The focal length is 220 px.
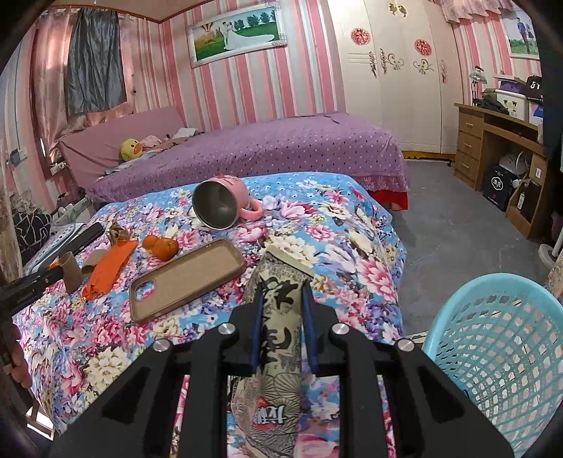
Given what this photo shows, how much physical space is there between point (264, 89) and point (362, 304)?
295.0 cm

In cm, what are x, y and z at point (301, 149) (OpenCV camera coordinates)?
(8.7, -36.2, 90.7)

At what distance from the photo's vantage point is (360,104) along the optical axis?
186.7 centimetres

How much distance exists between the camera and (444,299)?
0.644m

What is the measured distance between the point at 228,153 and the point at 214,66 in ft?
7.655

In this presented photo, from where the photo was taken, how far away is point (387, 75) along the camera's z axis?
5.362 feet

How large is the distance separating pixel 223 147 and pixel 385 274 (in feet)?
3.510

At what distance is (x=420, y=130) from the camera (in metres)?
1.891

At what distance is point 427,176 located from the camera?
1.627 meters

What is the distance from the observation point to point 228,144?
112.1 cm

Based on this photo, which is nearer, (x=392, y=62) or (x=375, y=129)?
(x=375, y=129)

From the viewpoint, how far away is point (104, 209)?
521 millimetres

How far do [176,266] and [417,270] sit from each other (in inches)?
36.08

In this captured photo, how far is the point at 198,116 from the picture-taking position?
2645mm

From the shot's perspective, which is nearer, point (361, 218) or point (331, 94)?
point (361, 218)

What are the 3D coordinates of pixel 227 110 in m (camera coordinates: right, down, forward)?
(-0.754, -1.663, 2.589)

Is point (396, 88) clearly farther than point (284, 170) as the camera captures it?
Yes

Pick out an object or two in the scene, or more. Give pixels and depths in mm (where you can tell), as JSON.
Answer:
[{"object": "printed packet", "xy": [279, 338], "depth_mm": 91}, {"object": "desk", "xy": [499, 141]}, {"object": "blue basket", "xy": [499, 352]}]
